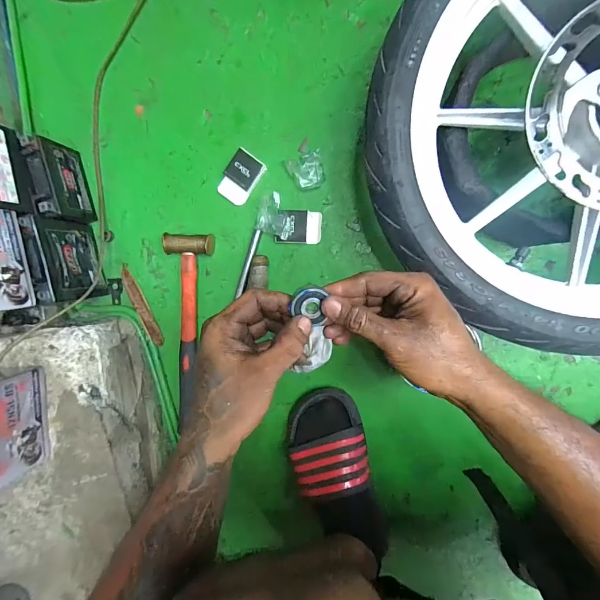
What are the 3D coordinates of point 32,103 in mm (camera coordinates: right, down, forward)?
(-412, -303, 514)

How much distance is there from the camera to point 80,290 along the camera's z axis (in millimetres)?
483

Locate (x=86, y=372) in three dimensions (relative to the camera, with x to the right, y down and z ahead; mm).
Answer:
(-287, 98, 449)

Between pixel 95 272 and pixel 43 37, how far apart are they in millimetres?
357

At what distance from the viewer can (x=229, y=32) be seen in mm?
481

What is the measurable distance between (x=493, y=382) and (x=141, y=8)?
66.6 centimetres

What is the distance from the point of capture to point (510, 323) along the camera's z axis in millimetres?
339

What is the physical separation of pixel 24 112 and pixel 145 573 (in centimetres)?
63.3

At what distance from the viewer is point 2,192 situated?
0.408m

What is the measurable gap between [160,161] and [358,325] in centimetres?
43.4

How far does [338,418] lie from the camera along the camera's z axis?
1.602 ft

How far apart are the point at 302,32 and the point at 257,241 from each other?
30.1cm

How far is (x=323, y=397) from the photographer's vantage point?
0.498 metres

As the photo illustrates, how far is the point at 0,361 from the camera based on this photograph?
0.442 metres

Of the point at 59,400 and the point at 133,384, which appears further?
the point at 133,384

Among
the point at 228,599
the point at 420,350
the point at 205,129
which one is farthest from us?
the point at 205,129

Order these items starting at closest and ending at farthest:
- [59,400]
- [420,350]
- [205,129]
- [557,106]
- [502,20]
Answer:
1. [420,350]
2. [557,106]
3. [502,20]
4. [59,400]
5. [205,129]

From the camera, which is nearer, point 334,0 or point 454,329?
point 454,329

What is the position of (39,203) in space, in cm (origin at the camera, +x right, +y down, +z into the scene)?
(-34.8, -12.9, 44.5)

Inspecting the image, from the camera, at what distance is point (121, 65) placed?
503mm

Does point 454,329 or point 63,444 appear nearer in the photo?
point 454,329

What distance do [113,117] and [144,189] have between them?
11.8 cm

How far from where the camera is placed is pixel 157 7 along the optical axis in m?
0.490
